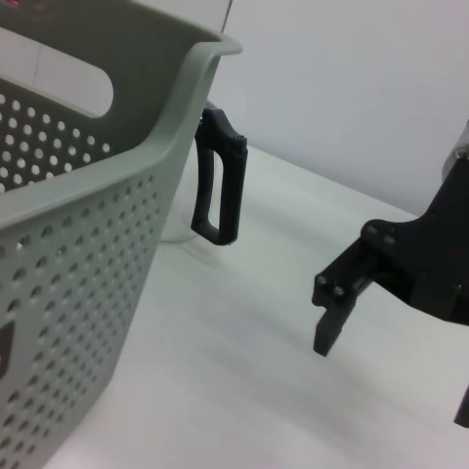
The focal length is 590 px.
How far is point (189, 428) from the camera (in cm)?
31.7
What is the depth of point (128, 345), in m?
0.368
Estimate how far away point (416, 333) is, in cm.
50.0
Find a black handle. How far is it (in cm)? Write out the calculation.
Pixel: (216, 137)
Endpoints: (217, 244), (223, 112)
Size in pixels = sqrt((223 - 217)**2 + (244 - 112)**2) = 132 px
Physical size ~ 10.7 cm
Depth = focal length * physical size / size in pixels = 590 * 10.7 / 132 = 47.8 cm
